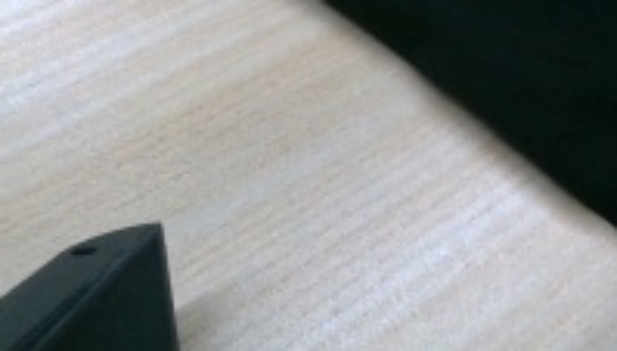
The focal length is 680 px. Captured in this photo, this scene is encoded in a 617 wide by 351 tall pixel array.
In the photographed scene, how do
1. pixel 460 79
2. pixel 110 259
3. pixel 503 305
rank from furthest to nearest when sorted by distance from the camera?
1. pixel 460 79
2. pixel 503 305
3. pixel 110 259

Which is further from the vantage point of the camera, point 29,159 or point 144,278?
point 29,159

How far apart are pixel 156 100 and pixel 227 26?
0.071ft

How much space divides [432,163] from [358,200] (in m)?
0.016

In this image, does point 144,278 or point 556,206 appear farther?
point 556,206

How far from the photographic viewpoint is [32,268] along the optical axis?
0.379 feet

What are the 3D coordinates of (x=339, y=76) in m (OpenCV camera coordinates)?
(0.007, -0.019, 0.132)

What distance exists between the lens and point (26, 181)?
124mm

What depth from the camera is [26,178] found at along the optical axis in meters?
0.124

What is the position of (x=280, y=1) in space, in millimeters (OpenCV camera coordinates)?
(-5, -36, 143)

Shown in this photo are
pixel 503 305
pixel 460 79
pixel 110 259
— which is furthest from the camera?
pixel 460 79

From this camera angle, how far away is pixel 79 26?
0.464ft

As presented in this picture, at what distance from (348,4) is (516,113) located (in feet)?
0.137

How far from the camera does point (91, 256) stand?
3.20 inches

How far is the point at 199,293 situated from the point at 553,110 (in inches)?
2.76

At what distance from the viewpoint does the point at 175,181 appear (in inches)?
4.81

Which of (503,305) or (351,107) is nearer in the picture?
(503,305)

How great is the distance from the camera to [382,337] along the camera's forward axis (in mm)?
105

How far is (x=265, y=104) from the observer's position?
0.425 ft

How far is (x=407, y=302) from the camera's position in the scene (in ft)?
0.354

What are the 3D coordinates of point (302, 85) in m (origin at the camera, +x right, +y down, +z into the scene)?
(-0.001, -0.017, 0.132)
